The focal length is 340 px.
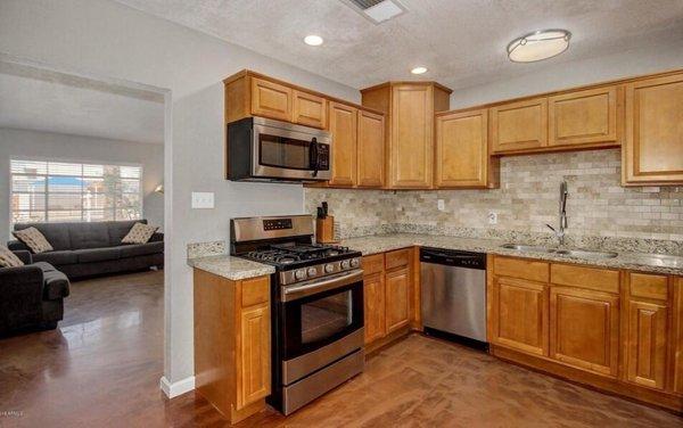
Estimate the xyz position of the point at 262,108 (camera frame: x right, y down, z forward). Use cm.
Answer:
(-57, -76, 248)

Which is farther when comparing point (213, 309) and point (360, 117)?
point (360, 117)

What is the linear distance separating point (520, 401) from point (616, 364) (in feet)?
2.34

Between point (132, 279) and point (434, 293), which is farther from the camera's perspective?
point (132, 279)

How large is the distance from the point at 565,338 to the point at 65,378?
149 inches

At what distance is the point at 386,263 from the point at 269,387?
143 cm

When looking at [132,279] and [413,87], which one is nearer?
[413,87]

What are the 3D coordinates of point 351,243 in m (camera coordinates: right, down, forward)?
(0.09, 0.28, 3.33)

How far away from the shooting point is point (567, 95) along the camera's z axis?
281 centimetres

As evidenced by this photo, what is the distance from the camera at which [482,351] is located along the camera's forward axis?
305cm

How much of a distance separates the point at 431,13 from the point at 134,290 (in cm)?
536

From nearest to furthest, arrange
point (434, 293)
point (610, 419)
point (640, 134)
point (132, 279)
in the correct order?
point (610, 419)
point (640, 134)
point (434, 293)
point (132, 279)

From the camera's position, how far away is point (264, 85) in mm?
2486

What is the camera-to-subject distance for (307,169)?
2.75 metres

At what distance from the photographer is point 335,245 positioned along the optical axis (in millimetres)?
3154

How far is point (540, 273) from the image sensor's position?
266 centimetres

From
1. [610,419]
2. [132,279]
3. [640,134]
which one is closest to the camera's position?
[610,419]

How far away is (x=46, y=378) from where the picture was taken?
2.62m

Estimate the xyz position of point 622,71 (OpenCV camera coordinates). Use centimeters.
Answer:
(231, -117, 282)

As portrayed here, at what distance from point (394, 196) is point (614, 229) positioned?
7.13 ft

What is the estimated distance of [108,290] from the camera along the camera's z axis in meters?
5.20

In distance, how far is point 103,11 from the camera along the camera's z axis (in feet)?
6.81

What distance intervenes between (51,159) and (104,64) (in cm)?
599
